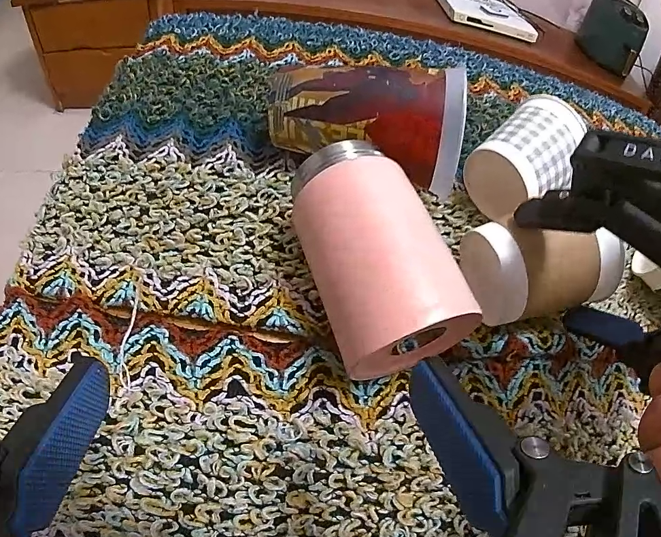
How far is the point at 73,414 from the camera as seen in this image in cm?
8.3

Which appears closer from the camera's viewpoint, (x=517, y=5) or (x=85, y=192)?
(x=85, y=192)

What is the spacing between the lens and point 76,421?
3.33 inches

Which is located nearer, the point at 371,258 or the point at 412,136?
the point at 371,258

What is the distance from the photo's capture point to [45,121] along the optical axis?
1.108 meters

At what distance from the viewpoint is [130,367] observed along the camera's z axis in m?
0.187

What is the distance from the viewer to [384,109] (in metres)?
0.219

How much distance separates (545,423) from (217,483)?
178mm

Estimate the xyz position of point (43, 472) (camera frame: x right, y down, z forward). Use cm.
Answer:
(-5.8, 4.5, 6.5)

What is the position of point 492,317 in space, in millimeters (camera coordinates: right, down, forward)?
(89, 27, 215)

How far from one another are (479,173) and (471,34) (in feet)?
3.591

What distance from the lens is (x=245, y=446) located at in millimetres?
177

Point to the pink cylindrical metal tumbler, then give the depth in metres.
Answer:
(380,264), 0.168 metres

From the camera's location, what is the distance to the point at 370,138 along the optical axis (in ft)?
0.743

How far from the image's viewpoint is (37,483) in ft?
0.202

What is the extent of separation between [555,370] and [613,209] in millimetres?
116

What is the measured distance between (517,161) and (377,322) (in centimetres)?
14.3

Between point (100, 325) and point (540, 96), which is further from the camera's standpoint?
point (540, 96)
